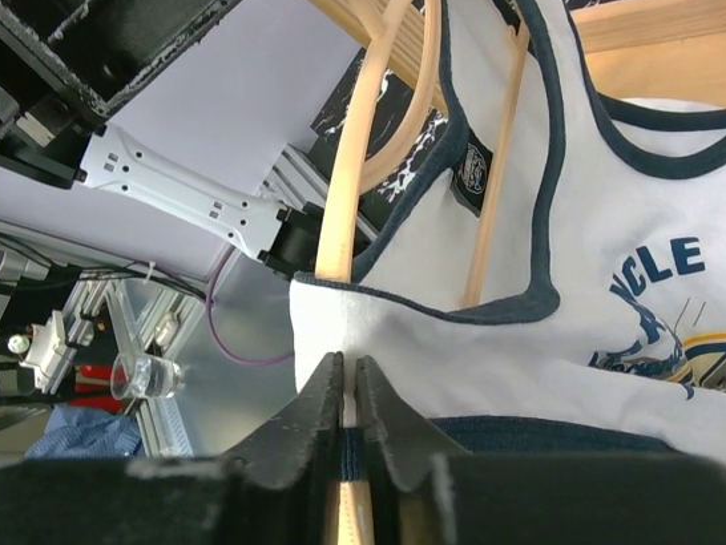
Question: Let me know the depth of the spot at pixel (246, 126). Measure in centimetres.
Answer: 82.7 centimetres.

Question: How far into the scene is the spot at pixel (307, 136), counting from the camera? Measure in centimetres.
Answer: 85.5 centimetres.

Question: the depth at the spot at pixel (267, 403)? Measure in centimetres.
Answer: 72.1 centimetres.

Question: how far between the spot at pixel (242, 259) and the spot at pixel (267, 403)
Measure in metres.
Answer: 0.262 metres.

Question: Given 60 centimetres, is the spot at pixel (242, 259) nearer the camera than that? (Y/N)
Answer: N.

